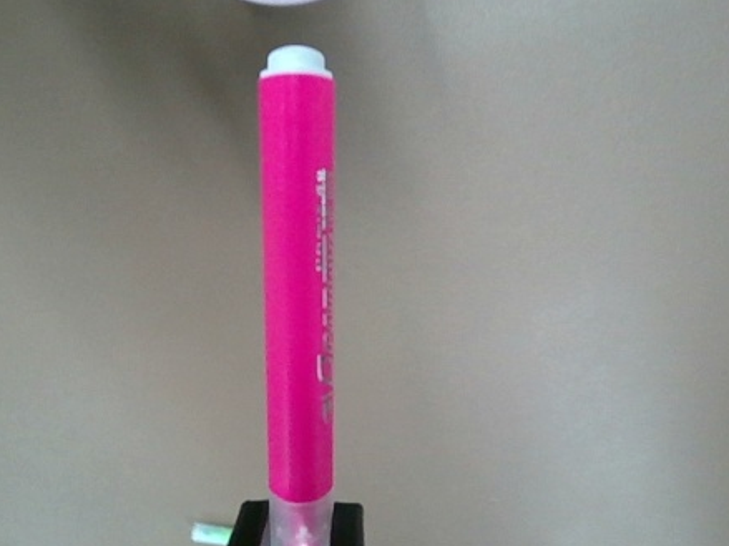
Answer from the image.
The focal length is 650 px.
> quick q: the spot at (95, 190) farther from cam than the pink marker near (298, 273)? (yes/no)
Yes
> Estimate the camera's range to the spot at (377, 97).
Roughly 330 millimeters
> How far away does the spot at (386, 334) sit from the point where this was shot?
Roughly 424 millimeters
> Could you tell me how far apart the pink marker near (298, 273) and the spot at (550, 82) really are?
Roughly 247 millimeters
> What depth does the camera see the spot at (402, 48) at?
Roughly 316 millimeters
> Quick check: how far is the spot at (377, 97) from the spot at (402, 48)?
Roughly 27 millimeters
